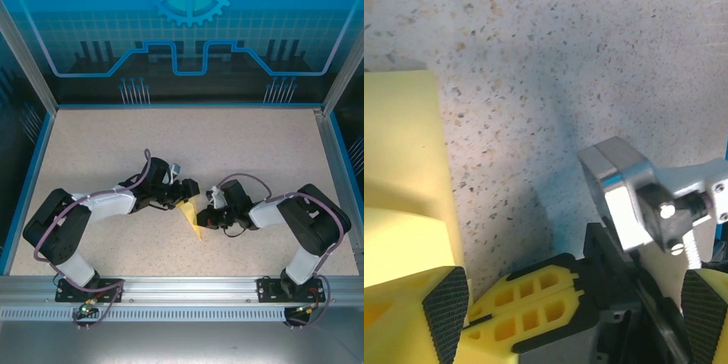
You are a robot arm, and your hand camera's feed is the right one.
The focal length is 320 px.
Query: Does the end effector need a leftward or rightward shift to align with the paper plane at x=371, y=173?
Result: left
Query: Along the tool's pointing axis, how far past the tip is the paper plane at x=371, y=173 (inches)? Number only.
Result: 1.4
